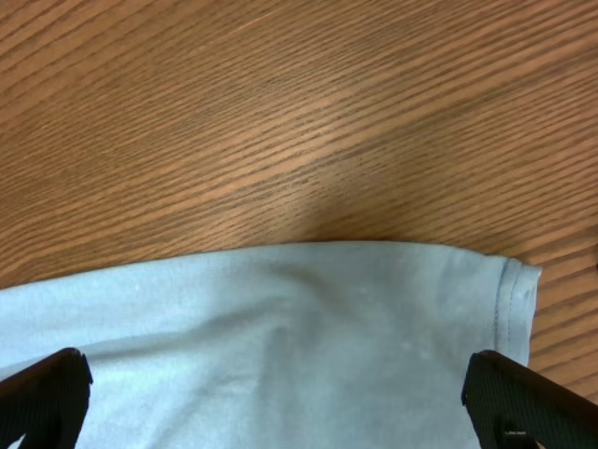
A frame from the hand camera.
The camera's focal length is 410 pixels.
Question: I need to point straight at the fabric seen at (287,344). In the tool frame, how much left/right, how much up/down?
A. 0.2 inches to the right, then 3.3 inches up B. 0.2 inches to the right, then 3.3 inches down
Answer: B

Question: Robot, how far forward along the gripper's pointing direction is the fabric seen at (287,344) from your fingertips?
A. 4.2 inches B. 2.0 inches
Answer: A

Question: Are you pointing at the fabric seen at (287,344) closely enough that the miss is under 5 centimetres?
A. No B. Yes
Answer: A

